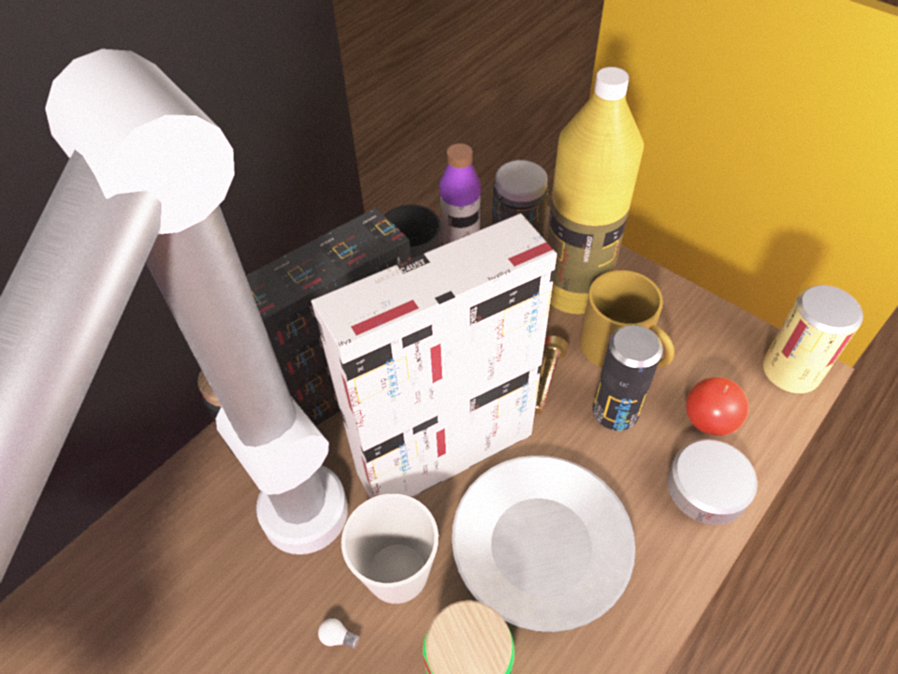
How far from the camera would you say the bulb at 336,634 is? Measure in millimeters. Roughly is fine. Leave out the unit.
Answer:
682
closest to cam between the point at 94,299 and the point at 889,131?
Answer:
point at 94,299
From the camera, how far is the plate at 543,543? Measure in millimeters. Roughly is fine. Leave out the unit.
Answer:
748
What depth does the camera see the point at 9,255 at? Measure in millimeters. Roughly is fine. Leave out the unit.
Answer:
904
